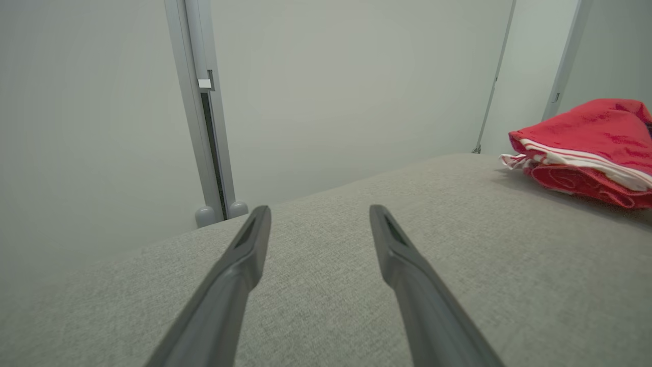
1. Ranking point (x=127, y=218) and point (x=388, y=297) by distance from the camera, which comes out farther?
point (x=127, y=218)
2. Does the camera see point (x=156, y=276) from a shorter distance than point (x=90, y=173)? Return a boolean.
True
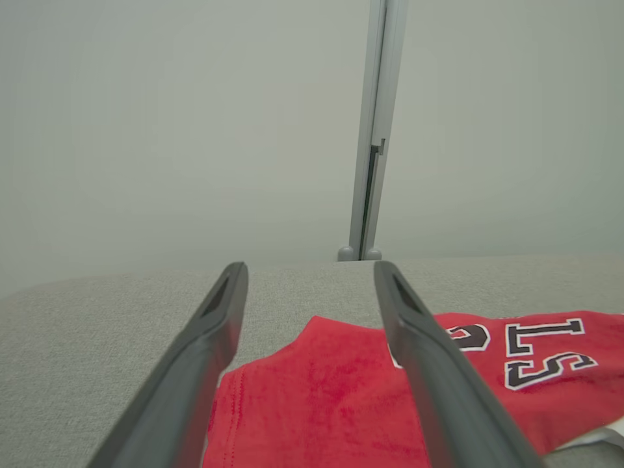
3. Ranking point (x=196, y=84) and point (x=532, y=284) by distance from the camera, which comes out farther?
point (x=196, y=84)
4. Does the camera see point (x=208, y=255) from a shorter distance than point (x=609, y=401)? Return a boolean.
False
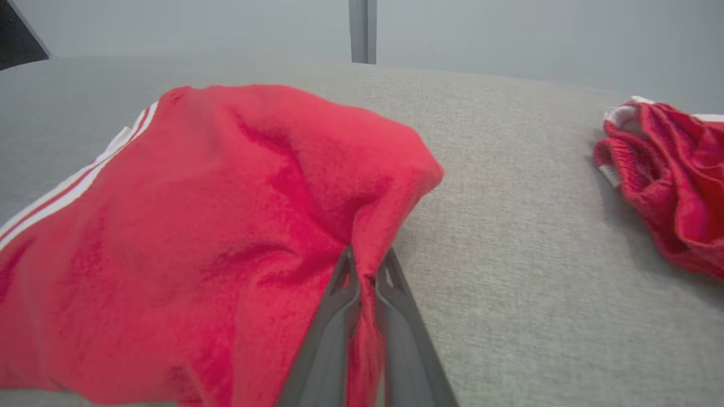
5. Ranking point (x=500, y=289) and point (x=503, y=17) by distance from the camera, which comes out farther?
point (x=503, y=17)
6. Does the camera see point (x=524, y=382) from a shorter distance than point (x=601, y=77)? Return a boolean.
True
